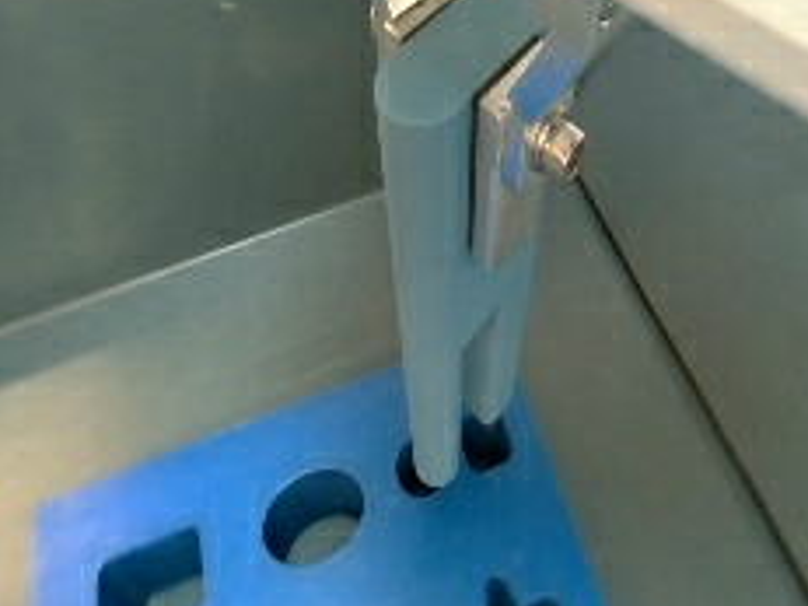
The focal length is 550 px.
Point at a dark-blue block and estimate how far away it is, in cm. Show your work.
Position in the image: (417, 579)
Edges: (36, 565), (585, 565)
Size in the image = 585 - 36 = 549 px
Real size ≈ 23.6 cm
Depth = focal length × real size / size in the image = 550 × 23.6 / 549 = 23.6 cm
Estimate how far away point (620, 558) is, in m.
0.289
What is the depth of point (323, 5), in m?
0.318
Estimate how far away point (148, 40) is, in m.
0.293
